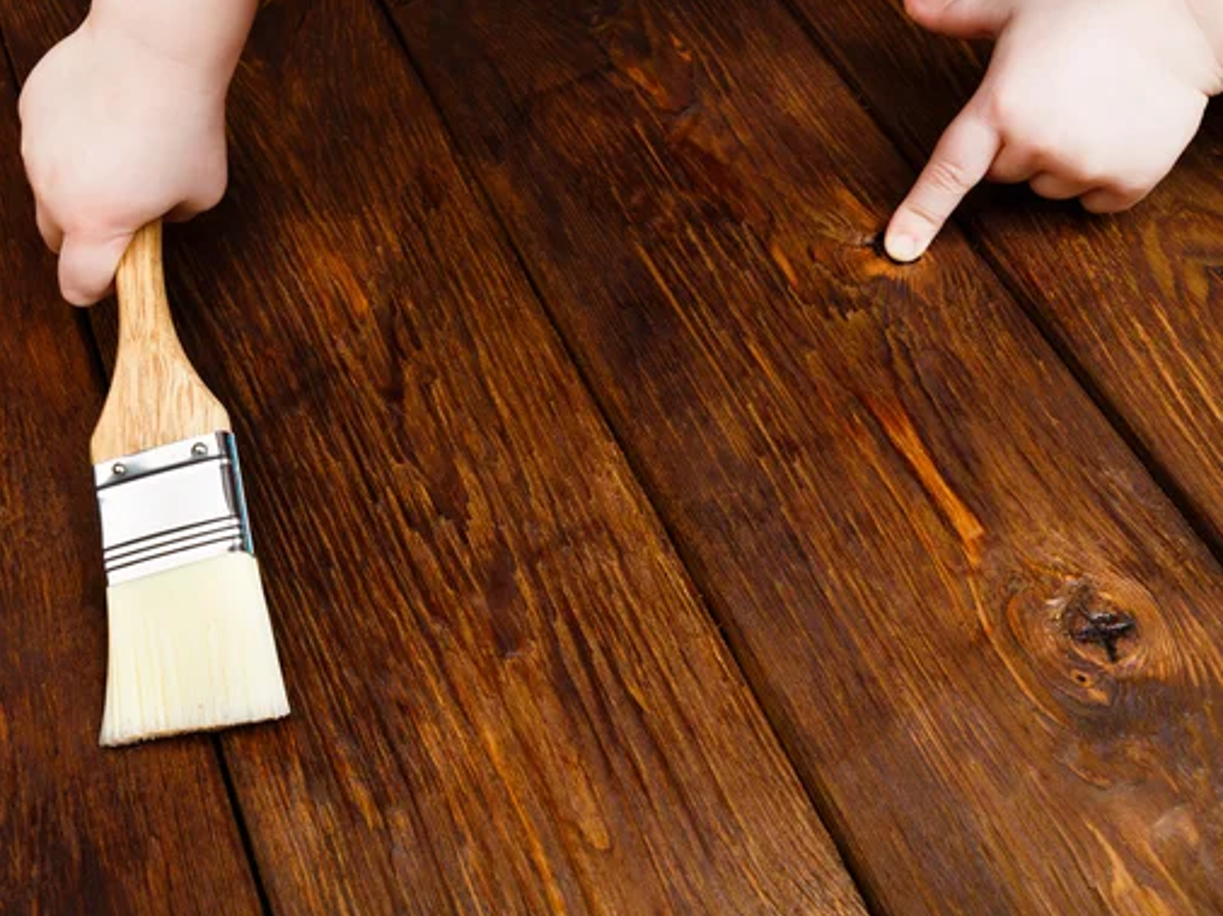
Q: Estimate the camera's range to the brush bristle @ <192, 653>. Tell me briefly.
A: Roughly 23.5 inches from the viewpoint.
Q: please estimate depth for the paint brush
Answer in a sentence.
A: I'd say 24.0 inches.
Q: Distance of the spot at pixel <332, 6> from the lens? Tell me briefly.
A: Roughly 29.9 inches.
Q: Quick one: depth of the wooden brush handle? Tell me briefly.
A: Around 25.2 inches.
